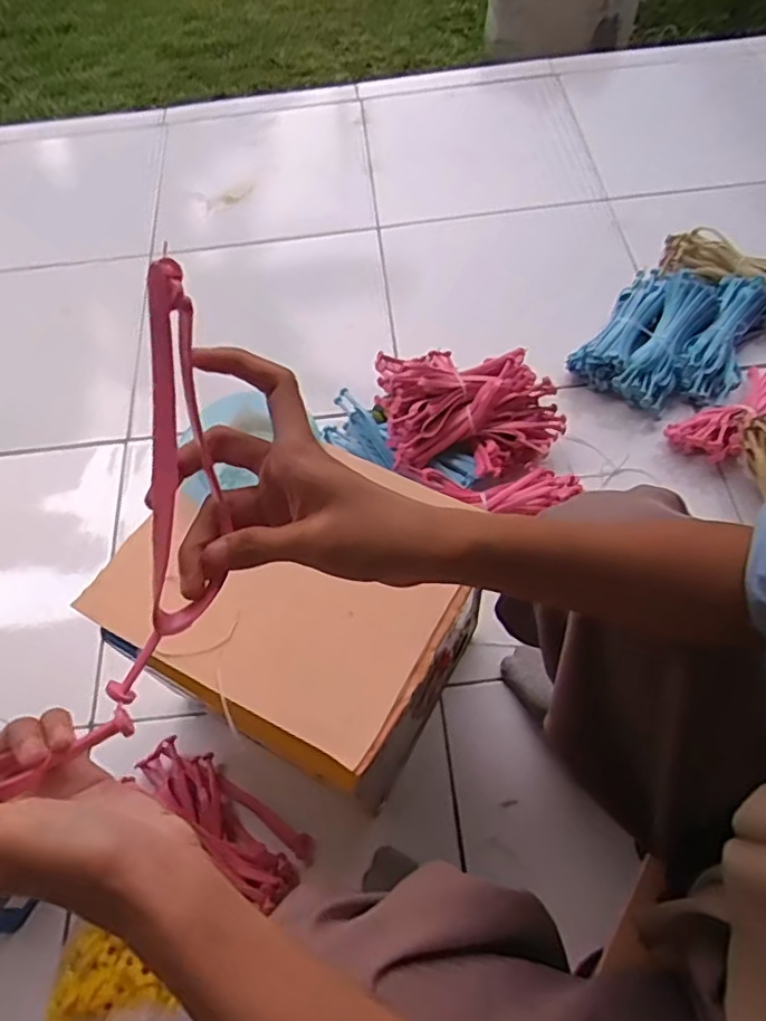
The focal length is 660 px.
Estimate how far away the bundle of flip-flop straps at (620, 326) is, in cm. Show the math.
Opposite edges: (662, 274), (581, 383)
Real size ≈ 19.5 cm
Apparent size = √((662 - 581)² + (383 - 274)²) = 136 px
Depth = focal length × real size / apparent size = 660 × 19.5 / 136 = 94.6 cm
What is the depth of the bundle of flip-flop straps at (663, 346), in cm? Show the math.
Opposite edges: (699, 277), (634, 406)
Real size ≈ 20.0 cm
Apparent size = √((699 - 634)² + (406 - 277)²) = 144 px
Depth = focal length × real size / apparent size = 660 × 20.0 / 144 = 91.7 cm
